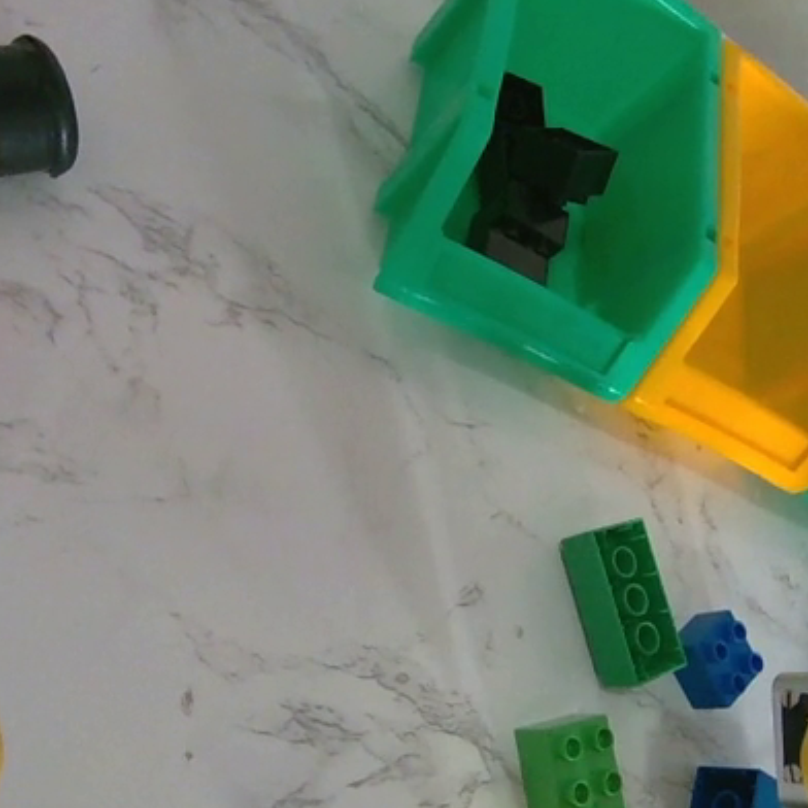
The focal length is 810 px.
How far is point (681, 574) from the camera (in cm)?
37.9
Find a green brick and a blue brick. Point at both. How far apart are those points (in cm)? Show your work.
Green brick: at (627, 619), depth ≈ 33.1 cm
Blue brick: at (722, 664), depth ≈ 34.8 cm
Difference in the image plane ≈ 5.2 cm
Depth difference = 34.8 - 33.1 = 1.7 cm
Straight-line distance = √(difference in the image plane² + depth difference²) = √(5.2² + 1.7²) = 5.5 cm
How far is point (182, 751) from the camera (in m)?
0.249
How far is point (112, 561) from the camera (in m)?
0.253
